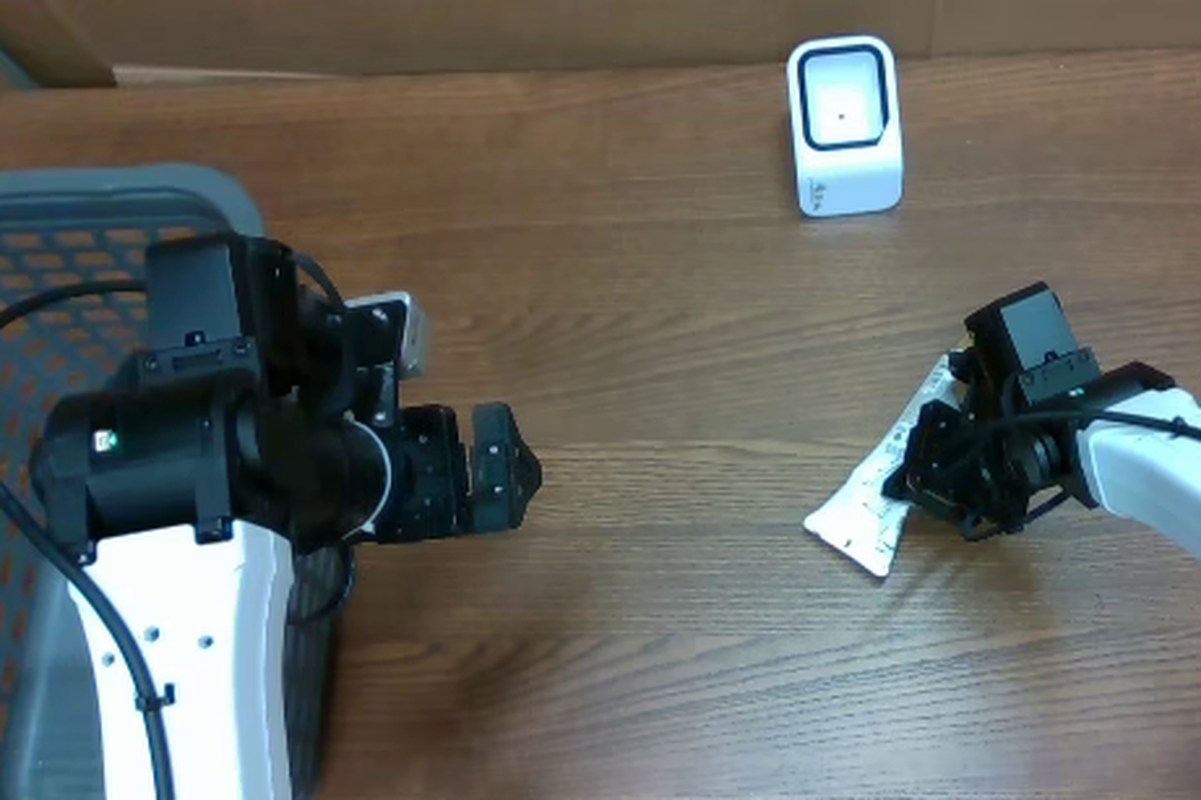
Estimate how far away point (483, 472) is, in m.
0.613
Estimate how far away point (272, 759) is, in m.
0.428
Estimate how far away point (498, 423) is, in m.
0.620
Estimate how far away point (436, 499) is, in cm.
59.6
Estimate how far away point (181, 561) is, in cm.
41.5
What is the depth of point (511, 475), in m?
0.612
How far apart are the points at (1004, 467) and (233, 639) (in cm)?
50.5
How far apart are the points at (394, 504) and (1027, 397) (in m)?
0.377
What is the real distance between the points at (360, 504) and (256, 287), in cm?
10.9
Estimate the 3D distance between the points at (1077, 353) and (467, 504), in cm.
37.8
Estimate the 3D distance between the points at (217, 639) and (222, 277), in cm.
16.4
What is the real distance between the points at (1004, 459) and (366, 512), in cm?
40.9
